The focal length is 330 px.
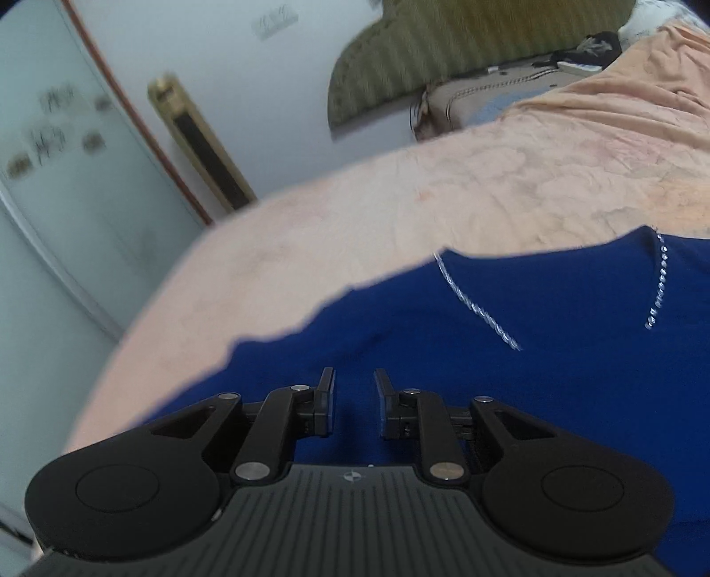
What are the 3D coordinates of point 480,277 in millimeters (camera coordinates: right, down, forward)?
(104, -18, 254)

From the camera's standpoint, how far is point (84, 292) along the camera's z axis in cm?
82.0

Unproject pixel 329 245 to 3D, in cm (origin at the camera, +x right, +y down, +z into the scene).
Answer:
(-2.8, -7.0, 42.3)

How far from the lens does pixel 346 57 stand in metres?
1.04

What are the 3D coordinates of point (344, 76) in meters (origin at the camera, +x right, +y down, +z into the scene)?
(-0.030, -0.878, 1.089)

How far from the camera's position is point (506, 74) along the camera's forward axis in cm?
88.0

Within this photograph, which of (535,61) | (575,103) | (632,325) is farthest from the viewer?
(535,61)

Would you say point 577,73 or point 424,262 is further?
point 577,73

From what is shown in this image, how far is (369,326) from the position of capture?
10.65 inches

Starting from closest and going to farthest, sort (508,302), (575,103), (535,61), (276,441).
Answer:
(276,441) < (508,302) < (575,103) < (535,61)

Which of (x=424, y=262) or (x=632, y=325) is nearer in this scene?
(x=632, y=325)

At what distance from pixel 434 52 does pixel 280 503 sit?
4.641 ft

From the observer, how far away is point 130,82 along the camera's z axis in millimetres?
1032

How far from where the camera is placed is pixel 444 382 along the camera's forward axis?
0.659 ft

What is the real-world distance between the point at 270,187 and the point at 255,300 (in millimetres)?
1188

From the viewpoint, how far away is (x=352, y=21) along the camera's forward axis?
3.135ft

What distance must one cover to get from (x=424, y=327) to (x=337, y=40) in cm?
130.2

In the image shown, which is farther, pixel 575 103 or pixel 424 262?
pixel 575 103

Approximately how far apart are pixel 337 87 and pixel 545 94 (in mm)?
923

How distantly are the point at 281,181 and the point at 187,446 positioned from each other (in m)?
1.51

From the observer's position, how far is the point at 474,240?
0.30m

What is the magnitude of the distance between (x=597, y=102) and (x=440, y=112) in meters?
0.67

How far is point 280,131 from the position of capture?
127.1 cm
